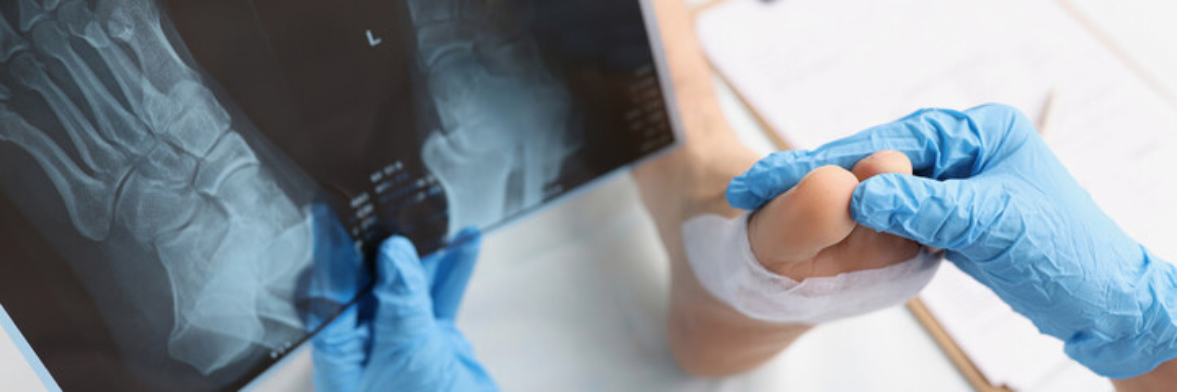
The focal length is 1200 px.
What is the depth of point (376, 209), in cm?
47.1
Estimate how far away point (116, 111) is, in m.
0.39
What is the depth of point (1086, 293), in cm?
42.1
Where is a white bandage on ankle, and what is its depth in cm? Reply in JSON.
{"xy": [784, 293], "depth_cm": 44.2}
